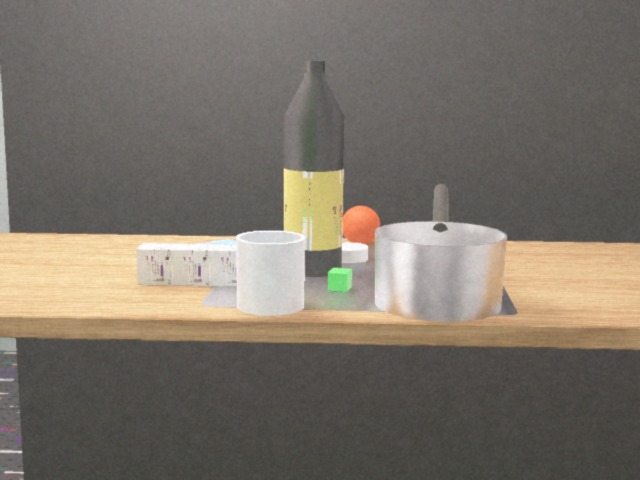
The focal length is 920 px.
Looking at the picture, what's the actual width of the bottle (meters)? 0.08 m wide.
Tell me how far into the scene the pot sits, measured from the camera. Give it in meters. Its depth is about 1.11 m.
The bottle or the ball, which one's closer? The bottle, it seems.
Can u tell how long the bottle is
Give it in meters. My estimate is 0.31 m.
